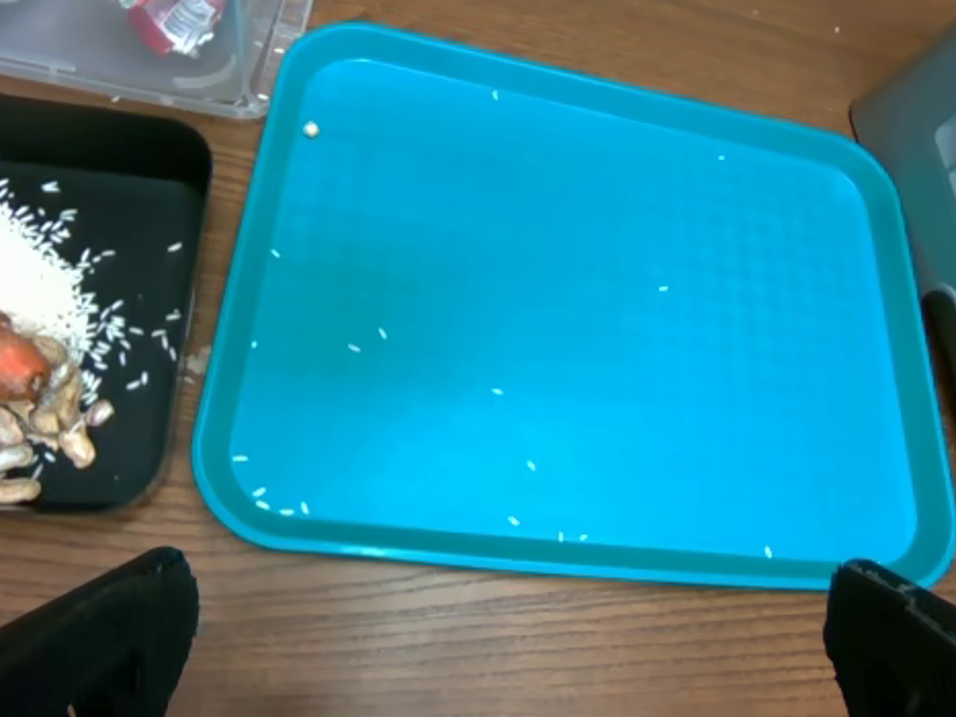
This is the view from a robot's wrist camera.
Query: The gripper tips — how far from the teal tray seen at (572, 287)?
Result: about 30 centimetres
